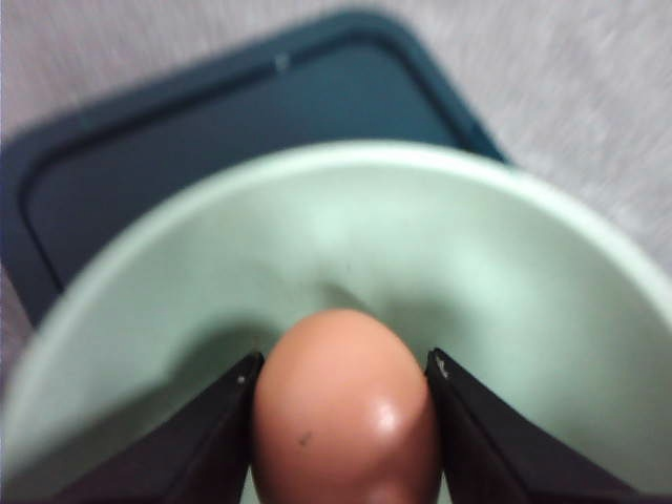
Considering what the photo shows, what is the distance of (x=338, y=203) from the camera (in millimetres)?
123

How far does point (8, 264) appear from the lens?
144mm

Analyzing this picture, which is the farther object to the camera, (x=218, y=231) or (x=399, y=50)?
(x=399, y=50)

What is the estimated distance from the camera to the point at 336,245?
0.133m

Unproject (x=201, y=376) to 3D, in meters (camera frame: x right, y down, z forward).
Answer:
(-0.039, 0.033, 0.126)

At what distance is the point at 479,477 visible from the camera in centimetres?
9.0

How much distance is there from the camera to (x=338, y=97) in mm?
181

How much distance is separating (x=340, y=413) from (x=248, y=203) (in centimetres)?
5.2

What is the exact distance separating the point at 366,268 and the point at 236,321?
0.130 ft

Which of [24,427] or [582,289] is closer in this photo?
[24,427]

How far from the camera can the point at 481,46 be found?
0.205m

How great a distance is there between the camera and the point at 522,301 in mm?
130

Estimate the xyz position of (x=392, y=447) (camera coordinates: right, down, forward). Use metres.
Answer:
(0.008, 0.039, 0.095)

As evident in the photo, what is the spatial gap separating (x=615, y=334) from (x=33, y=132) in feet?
0.595

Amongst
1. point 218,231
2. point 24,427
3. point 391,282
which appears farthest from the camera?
point 391,282

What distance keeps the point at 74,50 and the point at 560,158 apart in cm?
19.0

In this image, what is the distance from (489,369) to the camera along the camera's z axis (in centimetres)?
14.0

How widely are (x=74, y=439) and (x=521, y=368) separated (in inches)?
4.33

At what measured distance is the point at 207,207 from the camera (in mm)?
108

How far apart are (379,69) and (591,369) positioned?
13.1cm

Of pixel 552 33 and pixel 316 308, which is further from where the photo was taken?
pixel 552 33

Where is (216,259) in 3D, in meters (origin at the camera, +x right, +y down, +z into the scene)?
(-0.033, 0.002, 0.117)

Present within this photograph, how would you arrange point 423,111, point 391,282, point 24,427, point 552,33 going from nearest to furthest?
point 24,427
point 391,282
point 423,111
point 552,33
